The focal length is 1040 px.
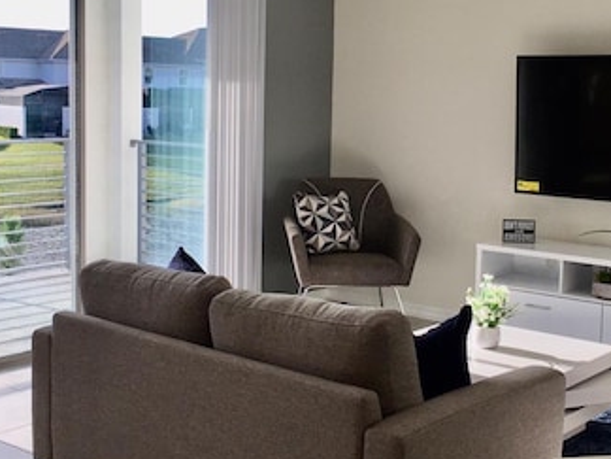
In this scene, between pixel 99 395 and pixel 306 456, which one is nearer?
pixel 306 456

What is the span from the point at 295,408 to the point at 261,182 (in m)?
3.87

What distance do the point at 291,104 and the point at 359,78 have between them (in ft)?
1.63

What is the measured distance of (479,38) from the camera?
6.12 metres

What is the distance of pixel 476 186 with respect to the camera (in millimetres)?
6219

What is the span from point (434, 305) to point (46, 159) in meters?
2.58

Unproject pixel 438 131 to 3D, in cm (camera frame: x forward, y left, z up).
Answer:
(636, -81, 60)

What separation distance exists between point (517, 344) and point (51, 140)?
101 inches

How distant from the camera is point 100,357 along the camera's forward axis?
309 centimetres

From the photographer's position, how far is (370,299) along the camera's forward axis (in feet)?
21.7

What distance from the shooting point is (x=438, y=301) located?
6504 millimetres

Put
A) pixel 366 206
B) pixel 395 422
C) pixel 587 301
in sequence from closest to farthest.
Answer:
1. pixel 395 422
2. pixel 587 301
3. pixel 366 206

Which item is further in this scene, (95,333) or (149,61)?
(149,61)

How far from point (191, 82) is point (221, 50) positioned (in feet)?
0.85

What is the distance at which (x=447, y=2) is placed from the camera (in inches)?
246

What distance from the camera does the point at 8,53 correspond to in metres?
5.10

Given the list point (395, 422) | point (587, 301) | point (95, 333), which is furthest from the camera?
point (587, 301)

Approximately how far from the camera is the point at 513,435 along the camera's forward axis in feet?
9.14

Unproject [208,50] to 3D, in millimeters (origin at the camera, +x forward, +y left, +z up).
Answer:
(6028, 561, 1036)

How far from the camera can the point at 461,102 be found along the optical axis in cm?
624

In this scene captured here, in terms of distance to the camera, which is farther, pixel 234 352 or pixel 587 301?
pixel 587 301

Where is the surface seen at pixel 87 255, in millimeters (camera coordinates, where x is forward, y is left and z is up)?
(5582, 1159, -140)

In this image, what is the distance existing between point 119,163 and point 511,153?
224cm
